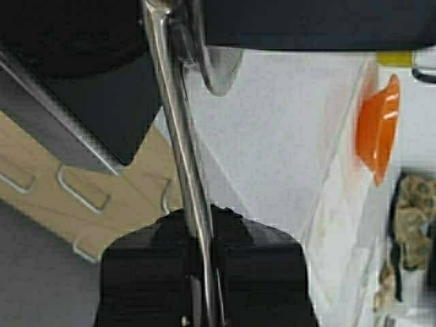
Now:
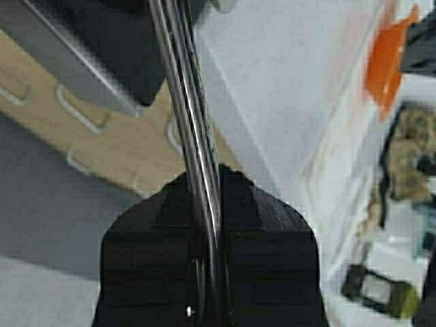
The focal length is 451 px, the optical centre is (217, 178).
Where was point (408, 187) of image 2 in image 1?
[420, 254]
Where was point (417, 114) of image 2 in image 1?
[418, 180]
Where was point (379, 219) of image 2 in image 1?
[395, 290]
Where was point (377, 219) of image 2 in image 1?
[393, 290]
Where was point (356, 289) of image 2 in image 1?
out of view
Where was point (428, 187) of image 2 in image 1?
out of view
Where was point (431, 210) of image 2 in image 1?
out of view
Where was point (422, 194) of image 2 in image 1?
out of view
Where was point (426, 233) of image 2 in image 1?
out of view
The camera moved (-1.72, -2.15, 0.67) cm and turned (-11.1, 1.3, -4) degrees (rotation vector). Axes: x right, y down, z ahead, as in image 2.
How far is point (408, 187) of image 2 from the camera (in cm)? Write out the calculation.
Same point in image 1: (420, 254)
Lens distortion: small
With the camera's turn undone = (420, 254) rotated by (11.1, -1.3, 4) degrees = (402, 179)
Disparity in y = 179 − 187 = -8 px, too small to triangulate
Depth ≈ 147.4 cm
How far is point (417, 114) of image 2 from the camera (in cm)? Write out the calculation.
Same point in image 1: (418, 180)
Lens distortion: small
With the camera's turn undone = (418, 180) rotated by (11.1, -1.3, 4) degrees = (411, 106)
Disparity in y = 106 − 114 = -8 px, too small to triangulate
Depth ≈ 141.6 cm
